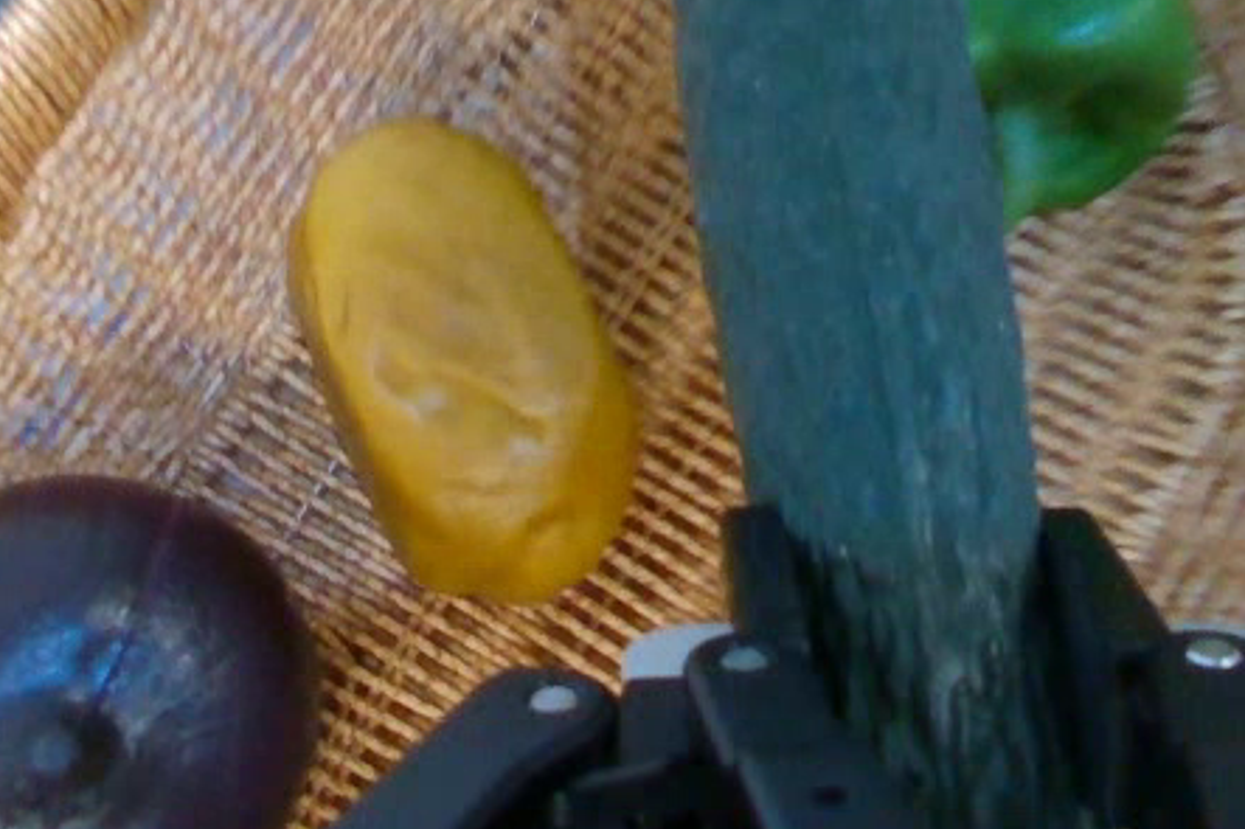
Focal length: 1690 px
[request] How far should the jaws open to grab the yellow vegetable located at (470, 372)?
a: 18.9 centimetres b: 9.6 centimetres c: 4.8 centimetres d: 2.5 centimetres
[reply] c
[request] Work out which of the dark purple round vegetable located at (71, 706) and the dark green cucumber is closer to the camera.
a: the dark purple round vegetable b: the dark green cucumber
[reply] b
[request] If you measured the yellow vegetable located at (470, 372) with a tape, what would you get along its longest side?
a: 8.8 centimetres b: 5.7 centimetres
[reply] a
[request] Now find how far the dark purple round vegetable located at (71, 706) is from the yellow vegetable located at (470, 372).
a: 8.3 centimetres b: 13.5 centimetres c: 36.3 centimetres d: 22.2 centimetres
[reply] a
